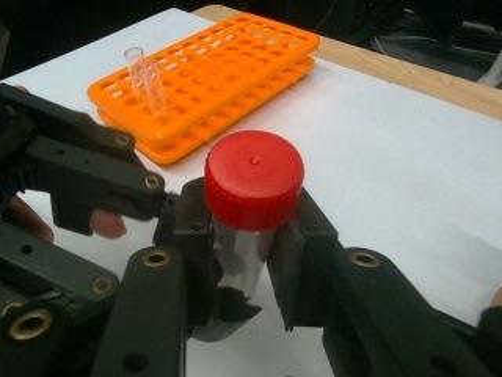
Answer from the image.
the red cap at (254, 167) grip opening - 0.020 meters
